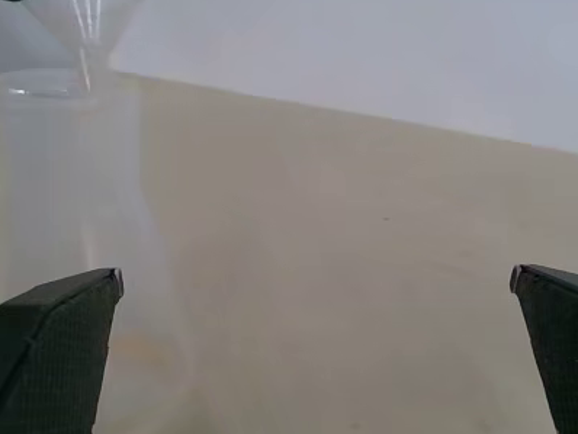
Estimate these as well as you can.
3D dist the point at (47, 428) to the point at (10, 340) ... 1.2cm
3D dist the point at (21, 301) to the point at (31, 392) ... 1.5cm
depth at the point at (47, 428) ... 6.8cm
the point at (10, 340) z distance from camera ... 6.7cm
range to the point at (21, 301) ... 7.5cm
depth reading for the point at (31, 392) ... 6.4cm
